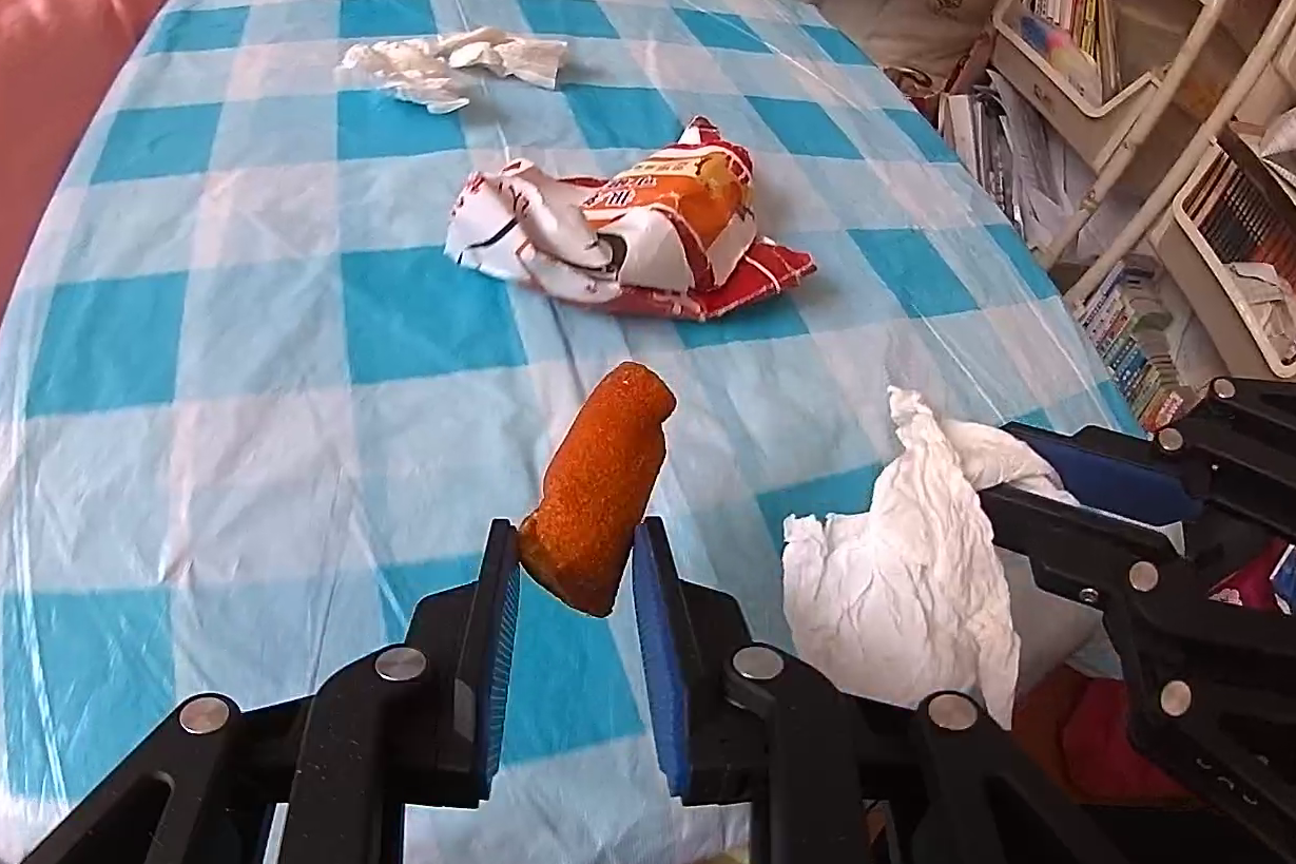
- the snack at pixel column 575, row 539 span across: 0.021m
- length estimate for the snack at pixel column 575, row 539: 0.050m
